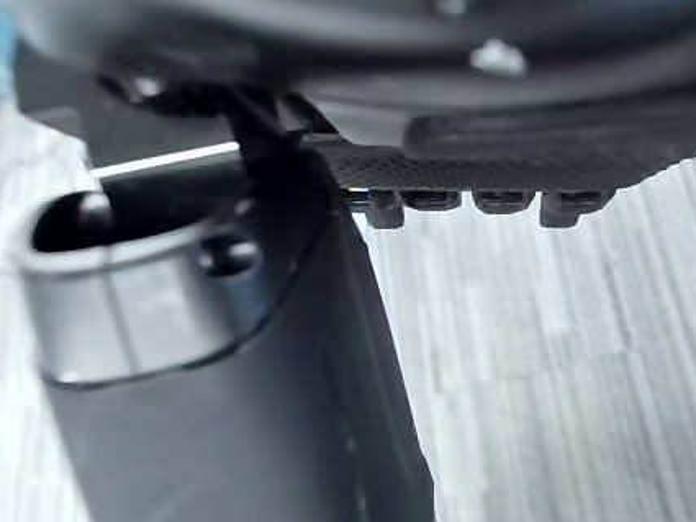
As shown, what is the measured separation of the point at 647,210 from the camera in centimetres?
56.2

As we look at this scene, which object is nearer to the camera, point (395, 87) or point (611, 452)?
point (395, 87)

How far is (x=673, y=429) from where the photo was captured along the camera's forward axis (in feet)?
1.59

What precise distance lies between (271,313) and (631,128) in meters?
0.05

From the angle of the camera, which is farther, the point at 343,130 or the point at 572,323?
the point at 572,323

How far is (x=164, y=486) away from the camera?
2.11 inches

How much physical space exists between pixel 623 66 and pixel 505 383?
629 mm

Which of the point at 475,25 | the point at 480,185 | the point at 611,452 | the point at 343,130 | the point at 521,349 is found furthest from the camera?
the point at 521,349

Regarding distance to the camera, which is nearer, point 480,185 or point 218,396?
point 218,396

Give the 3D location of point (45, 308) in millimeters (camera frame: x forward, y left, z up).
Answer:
(52, 28, -5)

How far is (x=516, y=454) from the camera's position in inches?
23.20

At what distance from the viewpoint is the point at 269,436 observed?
0.05 meters

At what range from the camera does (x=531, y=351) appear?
24.06 inches

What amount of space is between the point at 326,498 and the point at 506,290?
2.096 feet

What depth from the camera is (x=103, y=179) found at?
57mm

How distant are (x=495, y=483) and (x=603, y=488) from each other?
5.35 inches

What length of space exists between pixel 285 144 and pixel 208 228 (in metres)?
0.02

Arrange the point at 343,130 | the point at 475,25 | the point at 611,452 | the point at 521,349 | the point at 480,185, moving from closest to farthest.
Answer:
the point at 475,25, the point at 343,130, the point at 480,185, the point at 611,452, the point at 521,349

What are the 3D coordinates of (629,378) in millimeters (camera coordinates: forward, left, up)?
(525, -324, -135)

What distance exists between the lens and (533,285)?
63.3cm

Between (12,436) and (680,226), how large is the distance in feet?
3.93

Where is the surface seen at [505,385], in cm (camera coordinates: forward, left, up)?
(62.4, -20.6, -16.4)

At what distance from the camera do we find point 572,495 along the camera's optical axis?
1.747 ft
